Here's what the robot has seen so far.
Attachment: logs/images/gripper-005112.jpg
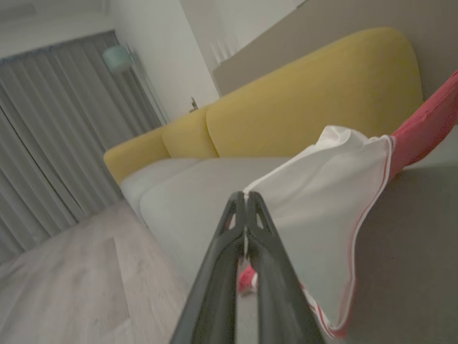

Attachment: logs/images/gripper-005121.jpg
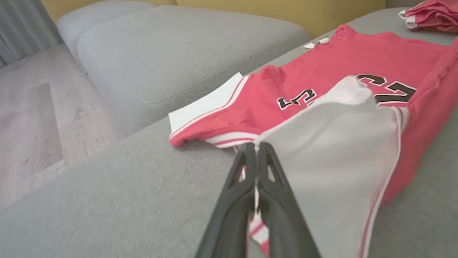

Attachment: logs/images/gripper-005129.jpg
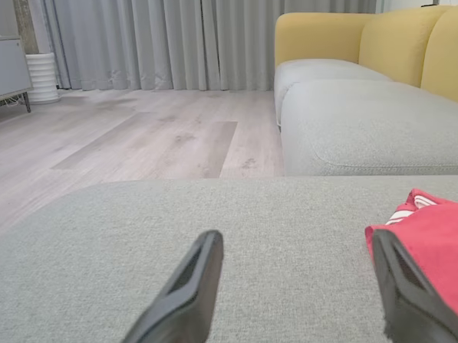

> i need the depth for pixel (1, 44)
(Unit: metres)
2.563 meters
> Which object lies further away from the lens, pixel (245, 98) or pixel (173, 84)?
pixel (173, 84)
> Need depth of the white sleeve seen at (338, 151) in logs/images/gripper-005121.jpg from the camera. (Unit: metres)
0.148 meters
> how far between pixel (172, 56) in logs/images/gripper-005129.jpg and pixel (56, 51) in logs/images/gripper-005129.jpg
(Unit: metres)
1.038 meters
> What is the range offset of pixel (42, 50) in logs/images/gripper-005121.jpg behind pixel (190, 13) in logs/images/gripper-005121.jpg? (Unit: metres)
1.901 meters
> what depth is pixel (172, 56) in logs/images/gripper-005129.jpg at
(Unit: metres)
3.717 meters
